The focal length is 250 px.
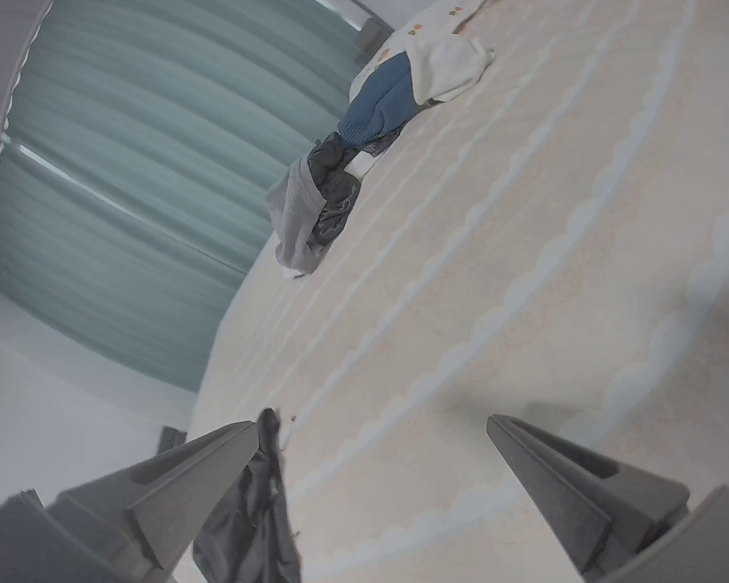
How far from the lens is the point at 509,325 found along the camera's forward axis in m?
0.13

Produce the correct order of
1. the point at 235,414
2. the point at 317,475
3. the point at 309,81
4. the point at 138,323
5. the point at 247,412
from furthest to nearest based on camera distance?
the point at 138,323 > the point at 309,81 > the point at 235,414 > the point at 247,412 > the point at 317,475

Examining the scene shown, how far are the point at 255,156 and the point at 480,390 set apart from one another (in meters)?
1.63

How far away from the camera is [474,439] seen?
113 mm

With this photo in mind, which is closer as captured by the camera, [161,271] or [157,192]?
[157,192]

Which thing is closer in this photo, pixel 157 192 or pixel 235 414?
pixel 235 414

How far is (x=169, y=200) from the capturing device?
1309 mm

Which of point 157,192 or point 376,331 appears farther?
point 157,192

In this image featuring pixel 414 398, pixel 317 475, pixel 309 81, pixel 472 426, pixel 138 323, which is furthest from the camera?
pixel 138 323

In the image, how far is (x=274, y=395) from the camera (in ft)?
1.10

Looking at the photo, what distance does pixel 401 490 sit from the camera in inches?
5.00

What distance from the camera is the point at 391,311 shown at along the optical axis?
8.61 inches

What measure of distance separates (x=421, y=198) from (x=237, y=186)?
4.936 feet

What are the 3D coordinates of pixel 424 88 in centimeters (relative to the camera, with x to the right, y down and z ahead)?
(9.0, -30.6, 31.5)

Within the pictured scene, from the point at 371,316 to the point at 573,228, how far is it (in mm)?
177

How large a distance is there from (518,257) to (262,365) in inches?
17.15

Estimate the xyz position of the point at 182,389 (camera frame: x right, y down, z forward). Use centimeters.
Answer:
(-188.5, 100.4, 217.2)

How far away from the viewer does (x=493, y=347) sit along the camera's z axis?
0.428 feet

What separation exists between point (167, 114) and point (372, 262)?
168.6cm

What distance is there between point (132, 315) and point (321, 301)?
226.8cm

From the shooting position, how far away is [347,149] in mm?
460

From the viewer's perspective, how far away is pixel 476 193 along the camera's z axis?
0.19m

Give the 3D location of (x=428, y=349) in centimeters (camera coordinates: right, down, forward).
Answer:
(4.4, 3.9, 16.7)
